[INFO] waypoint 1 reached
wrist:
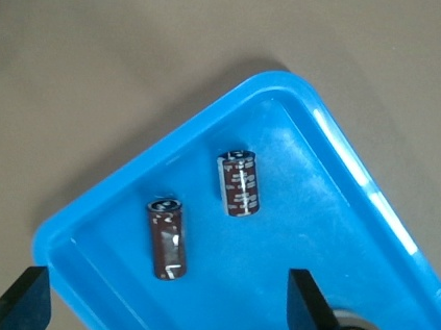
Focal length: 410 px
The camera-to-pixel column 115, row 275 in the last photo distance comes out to 359 mm.
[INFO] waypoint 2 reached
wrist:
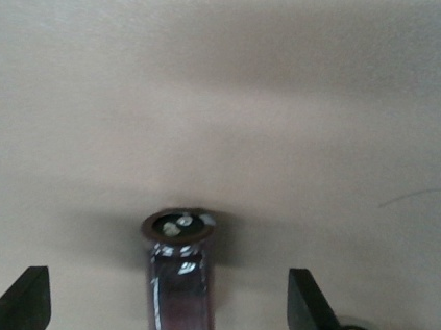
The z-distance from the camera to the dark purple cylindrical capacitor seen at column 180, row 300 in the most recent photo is 161 mm.
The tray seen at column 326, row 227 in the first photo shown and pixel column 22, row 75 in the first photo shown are 281 mm apart.
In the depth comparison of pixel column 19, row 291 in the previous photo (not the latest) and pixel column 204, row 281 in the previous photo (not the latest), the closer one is pixel column 19, row 291 in the previous photo (not the latest).
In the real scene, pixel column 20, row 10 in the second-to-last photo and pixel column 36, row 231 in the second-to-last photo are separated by 186 mm, point to point.
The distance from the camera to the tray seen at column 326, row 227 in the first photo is 353 mm.
